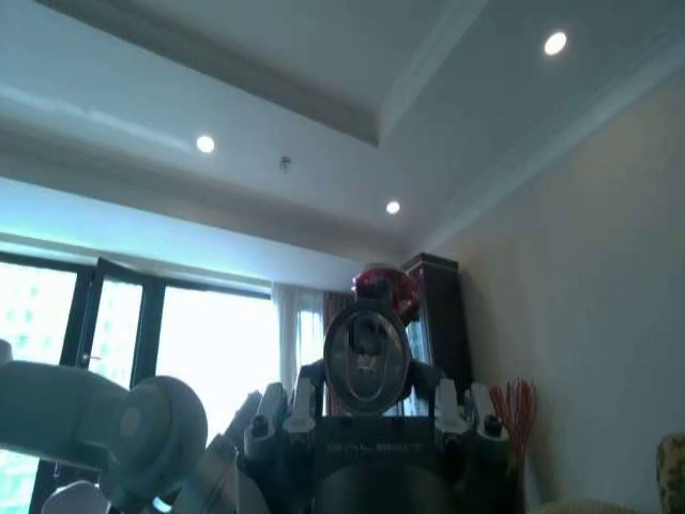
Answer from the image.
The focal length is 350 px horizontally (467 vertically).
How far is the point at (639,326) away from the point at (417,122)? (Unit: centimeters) Around 152.1cm
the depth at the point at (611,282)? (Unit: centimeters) Around 196.2cm
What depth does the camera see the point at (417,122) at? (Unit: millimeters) Around 2324mm
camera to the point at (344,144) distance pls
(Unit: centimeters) Around 242.5cm
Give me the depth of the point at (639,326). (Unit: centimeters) Around 182.9cm
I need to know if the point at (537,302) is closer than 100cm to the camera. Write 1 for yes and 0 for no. 0
